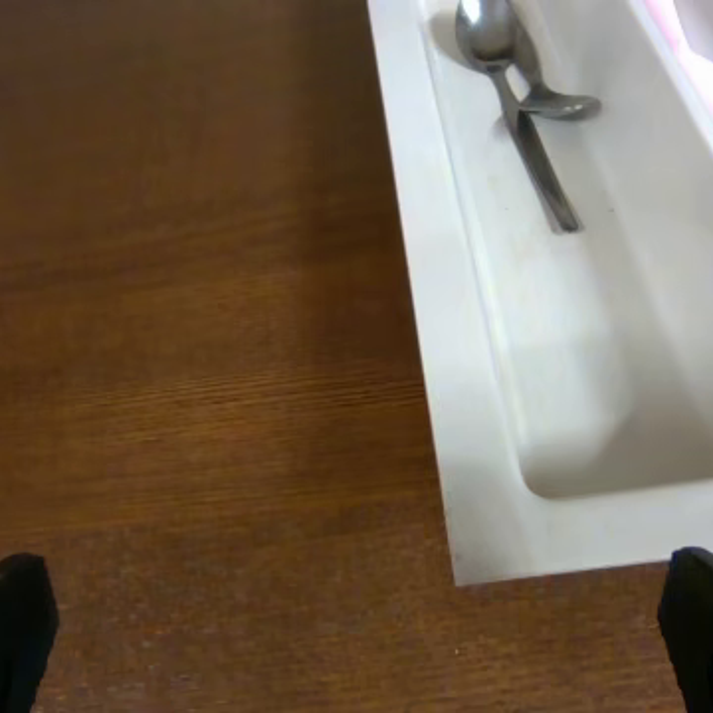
I need to center on the thin metal utensil handle. Shift left or right?
In this image, the thin metal utensil handle sits on the gripper's right.
I need to center on the spoon located at column 490, row 36. Shift left or right?
In this image, the spoon located at column 490, row 36 sits on the gripper's right.
I want to know how far the thin metal utensil handle is from the camera. Round it.
Looking through the camera, the thin metal utensil handle is about 26cm away.
How far is the spoon located at column 490, row 36 in front of your fingers, counting only the gripper's forward direction? Round it.
Depth-wise, along the approach, the spoon located at column 490, row 36 lies in front of the fingers by 25cm.
